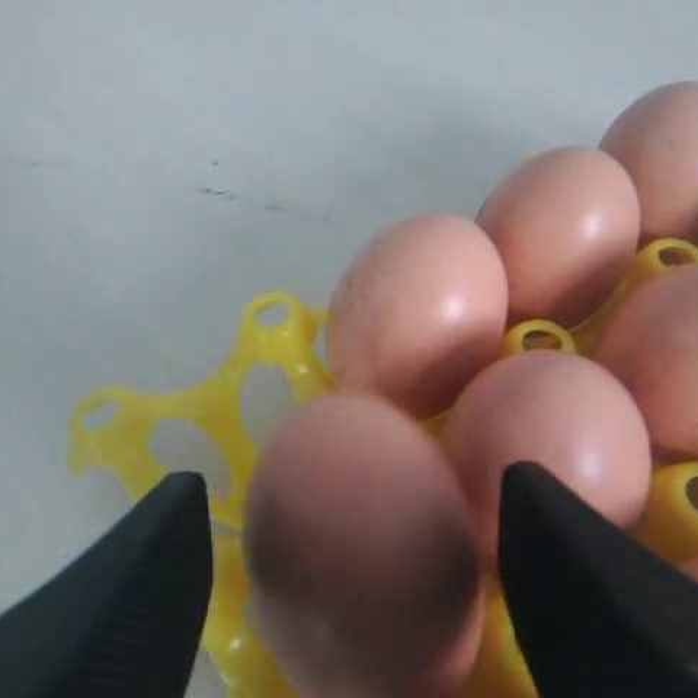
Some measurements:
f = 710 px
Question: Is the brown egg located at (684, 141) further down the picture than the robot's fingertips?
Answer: No.

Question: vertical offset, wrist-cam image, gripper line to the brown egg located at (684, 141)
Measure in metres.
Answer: 0.052 metres up.

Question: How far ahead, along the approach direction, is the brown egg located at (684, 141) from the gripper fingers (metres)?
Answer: 0.089 metres.

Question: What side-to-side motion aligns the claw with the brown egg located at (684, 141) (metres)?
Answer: 0.087 metres to the right.

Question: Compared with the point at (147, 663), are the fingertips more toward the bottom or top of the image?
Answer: Top.

